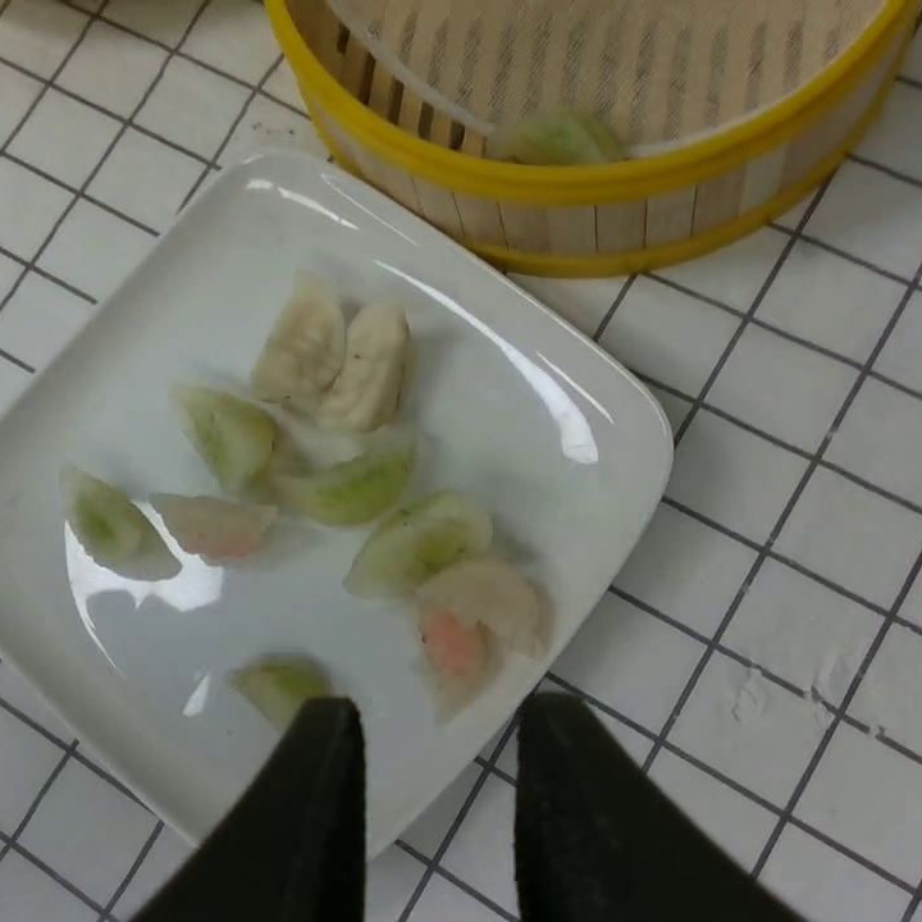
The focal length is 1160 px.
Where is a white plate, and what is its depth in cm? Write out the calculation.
Location: (541, 420)
Opposite edges: (92, 745), (511, 283)
Apparent size = sqrt((511 - 92)**2 + (745 - 283)**2) = 624 px
True size ~ 24.3 cm
Distance = focal length * true size / apparent size = 1160 * 24.3 / 624 = 45.2 cm
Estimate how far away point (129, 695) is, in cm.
45.8
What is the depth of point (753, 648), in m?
0.423
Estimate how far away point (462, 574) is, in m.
0.431
